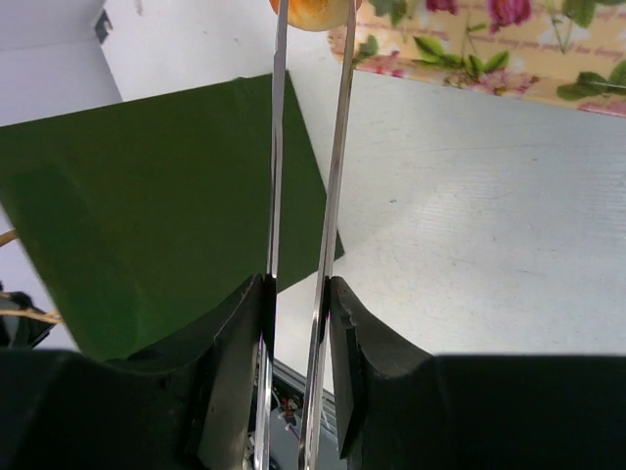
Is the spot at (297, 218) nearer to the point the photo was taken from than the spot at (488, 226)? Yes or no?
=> no
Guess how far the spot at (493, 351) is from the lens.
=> 0.339 metres
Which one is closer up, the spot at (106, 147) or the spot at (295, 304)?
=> the spot at (106, 147)
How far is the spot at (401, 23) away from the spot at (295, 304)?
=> 0.419 metres
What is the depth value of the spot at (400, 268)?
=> 0.385 metres
